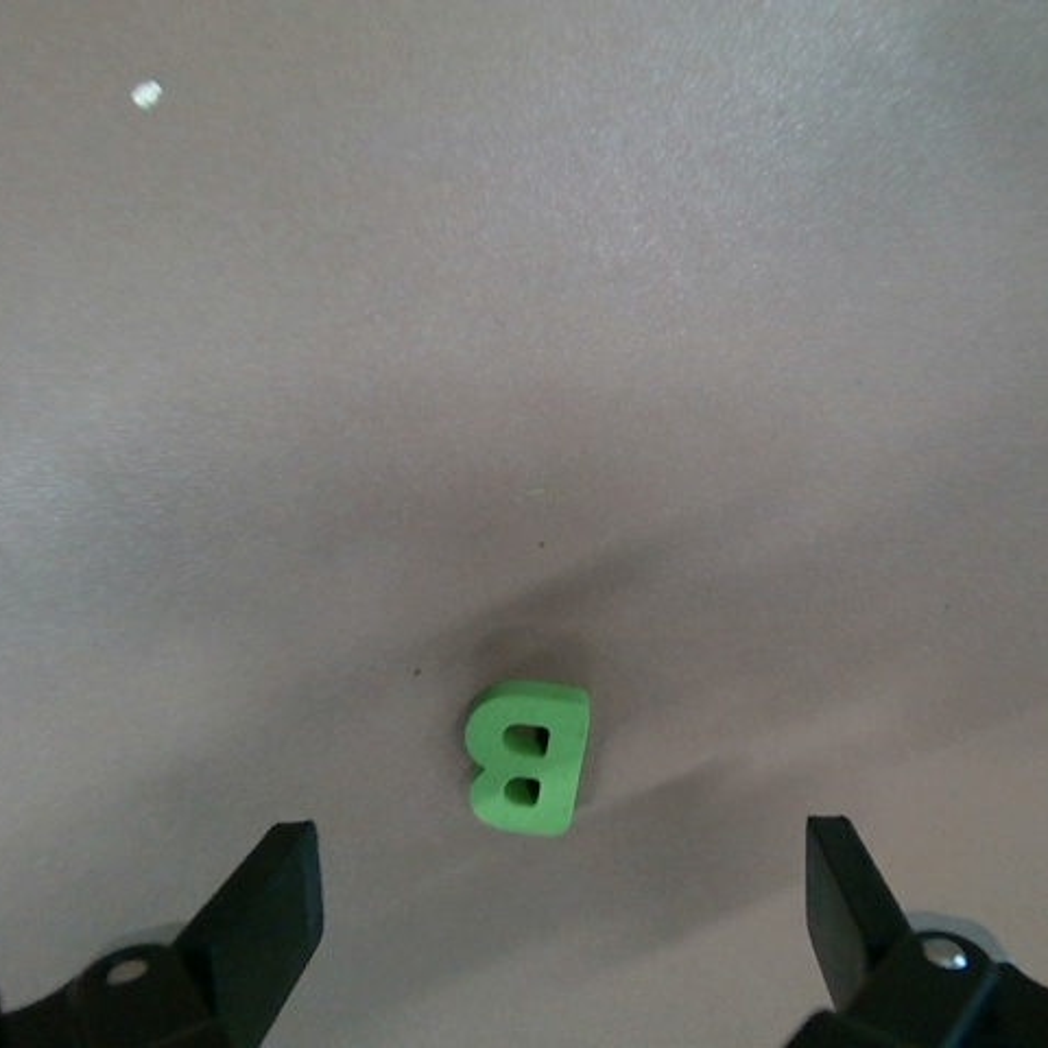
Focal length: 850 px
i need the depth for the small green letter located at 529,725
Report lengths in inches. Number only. 7.0
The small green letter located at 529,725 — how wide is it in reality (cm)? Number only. 2.4
